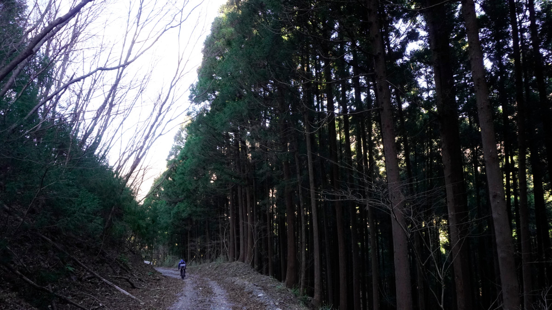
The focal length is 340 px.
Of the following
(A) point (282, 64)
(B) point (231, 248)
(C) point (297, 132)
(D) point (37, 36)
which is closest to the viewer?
(D) point (37, 36)

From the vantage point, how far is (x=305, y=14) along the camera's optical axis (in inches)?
322

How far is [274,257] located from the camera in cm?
3234

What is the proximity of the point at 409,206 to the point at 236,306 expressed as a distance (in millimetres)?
6484

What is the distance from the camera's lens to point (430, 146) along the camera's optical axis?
598 inches

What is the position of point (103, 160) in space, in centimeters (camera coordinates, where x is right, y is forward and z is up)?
(-526, 1033, -18)

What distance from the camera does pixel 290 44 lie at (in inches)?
457

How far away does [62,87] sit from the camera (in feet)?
20.0

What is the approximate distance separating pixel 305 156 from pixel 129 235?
963cm

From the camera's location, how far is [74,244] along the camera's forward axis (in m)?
11.2

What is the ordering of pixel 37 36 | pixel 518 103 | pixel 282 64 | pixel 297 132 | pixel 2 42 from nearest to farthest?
pixel 37 36, pixel 2 42, pixel 518 103, pixel 282 64, pixel 297 132

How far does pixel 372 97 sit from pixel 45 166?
466 inches

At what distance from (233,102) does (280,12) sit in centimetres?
632

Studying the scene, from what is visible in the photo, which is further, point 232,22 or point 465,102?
point 232,22

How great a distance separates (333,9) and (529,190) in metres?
16.2

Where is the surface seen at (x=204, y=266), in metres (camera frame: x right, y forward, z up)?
(-5.76, 27.14, -8.94)

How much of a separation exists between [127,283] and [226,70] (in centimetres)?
982

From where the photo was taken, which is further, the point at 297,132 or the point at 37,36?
the point at 297,132

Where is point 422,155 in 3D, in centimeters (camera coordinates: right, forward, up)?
(697, 1619, -2)

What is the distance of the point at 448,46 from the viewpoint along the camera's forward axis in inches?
401

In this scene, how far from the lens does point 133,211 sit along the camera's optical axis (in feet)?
48.6

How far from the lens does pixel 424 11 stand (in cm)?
998
